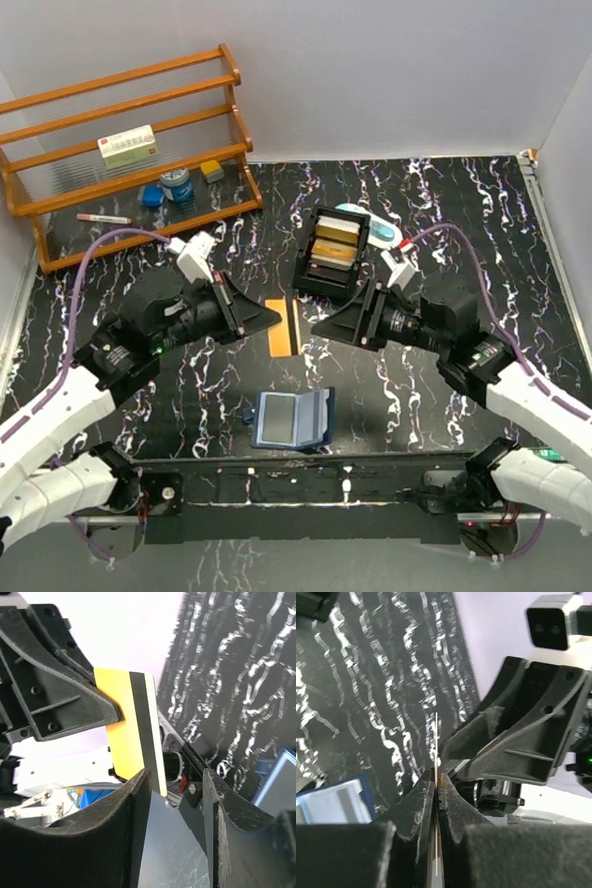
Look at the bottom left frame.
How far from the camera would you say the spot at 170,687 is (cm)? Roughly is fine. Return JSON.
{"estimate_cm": 67}
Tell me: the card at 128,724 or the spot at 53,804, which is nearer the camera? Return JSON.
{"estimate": "card at 128,724"}
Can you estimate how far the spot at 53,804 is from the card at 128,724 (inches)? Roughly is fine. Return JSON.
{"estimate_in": 55}
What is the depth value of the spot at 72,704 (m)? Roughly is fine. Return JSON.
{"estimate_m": 0.21}
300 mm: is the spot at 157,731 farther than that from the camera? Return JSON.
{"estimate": false}
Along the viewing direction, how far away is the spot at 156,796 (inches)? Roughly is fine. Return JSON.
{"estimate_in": 27}
